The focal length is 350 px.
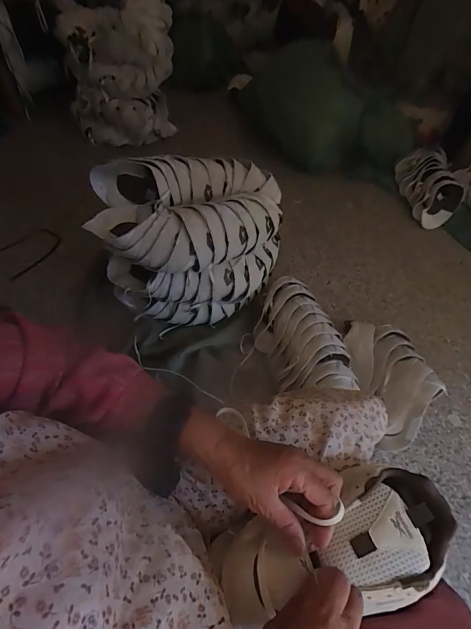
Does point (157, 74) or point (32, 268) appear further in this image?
point (157, 74)

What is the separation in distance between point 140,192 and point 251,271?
0.368 meters

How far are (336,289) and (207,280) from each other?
0.513m

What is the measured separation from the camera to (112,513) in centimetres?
25.8

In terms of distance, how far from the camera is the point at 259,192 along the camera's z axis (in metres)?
0.897

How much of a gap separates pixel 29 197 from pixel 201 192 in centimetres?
98.7

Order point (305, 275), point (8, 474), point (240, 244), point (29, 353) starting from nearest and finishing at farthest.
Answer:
point (8, 474) < point (29, 353) < point (240, 244) < point (305, 275)

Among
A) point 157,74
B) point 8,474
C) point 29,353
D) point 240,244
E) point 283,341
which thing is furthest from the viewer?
point 157,74

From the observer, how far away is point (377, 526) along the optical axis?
32.6 cm

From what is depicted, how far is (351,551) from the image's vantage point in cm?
31.8

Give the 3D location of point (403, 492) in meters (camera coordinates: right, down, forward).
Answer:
(0.178, 0.189, 0.366)

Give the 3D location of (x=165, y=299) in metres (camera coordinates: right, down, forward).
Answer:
(-0.190, -0.042, 0.936)

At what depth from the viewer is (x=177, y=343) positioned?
0.955 meters

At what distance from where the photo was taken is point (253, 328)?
102.0cm

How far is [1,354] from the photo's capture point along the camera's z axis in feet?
0.990

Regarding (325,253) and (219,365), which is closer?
(219,365)

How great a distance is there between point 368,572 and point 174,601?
0.568ft

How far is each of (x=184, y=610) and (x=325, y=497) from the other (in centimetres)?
14.6

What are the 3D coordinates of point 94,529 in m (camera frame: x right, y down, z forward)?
(-0.096, 0.146, 0.235)

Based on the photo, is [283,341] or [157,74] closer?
[283,341]

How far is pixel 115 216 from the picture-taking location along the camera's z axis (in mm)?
870

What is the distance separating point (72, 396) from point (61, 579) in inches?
7.00

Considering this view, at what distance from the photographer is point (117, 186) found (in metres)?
0.959
